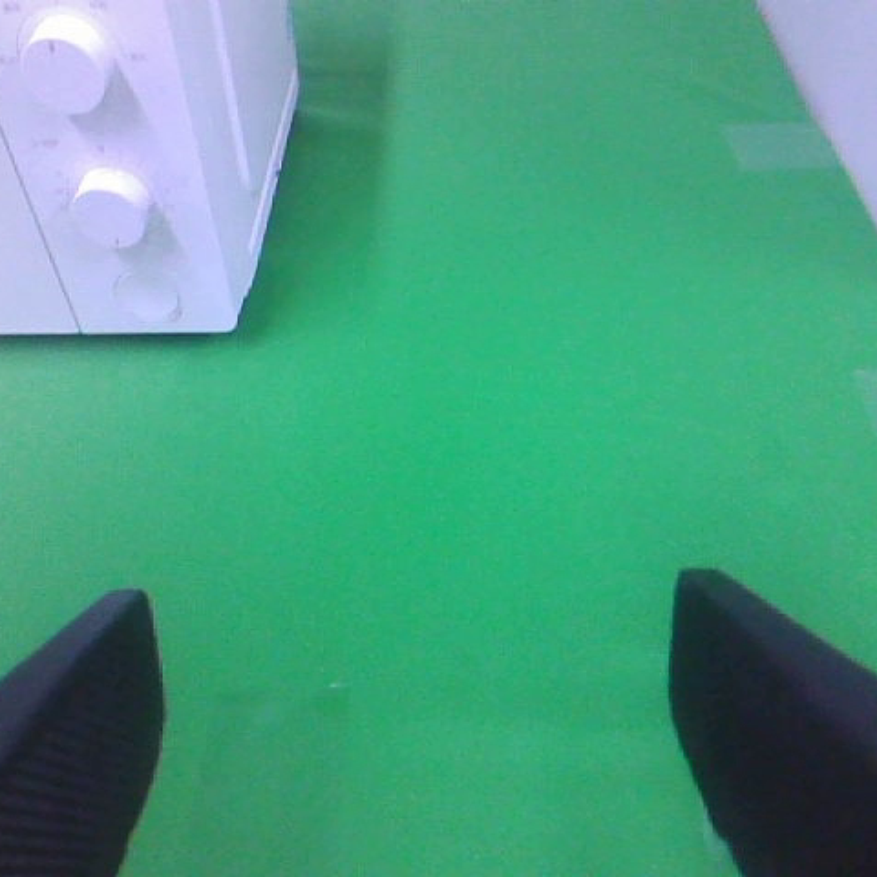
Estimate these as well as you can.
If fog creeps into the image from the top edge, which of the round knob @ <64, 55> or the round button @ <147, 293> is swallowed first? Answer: the round knob
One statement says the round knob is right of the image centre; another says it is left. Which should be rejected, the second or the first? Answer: the first
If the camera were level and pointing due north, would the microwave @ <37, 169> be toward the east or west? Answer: west
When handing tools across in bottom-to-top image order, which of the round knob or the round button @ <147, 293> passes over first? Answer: the round button
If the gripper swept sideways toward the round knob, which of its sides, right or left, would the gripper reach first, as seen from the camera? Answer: right
